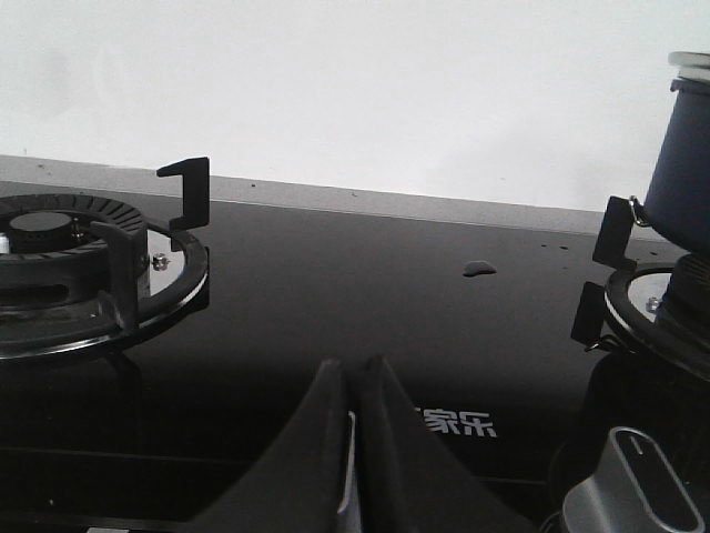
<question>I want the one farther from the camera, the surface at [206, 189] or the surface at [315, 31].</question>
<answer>The surface at [315, 31]</answer>
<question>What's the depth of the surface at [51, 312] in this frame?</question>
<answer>Roughly 10.7 inches</answer>
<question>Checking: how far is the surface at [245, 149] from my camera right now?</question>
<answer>Roughly 21.7 inches</answer>
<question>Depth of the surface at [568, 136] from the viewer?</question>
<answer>Roughly 21.9 inches</answer>
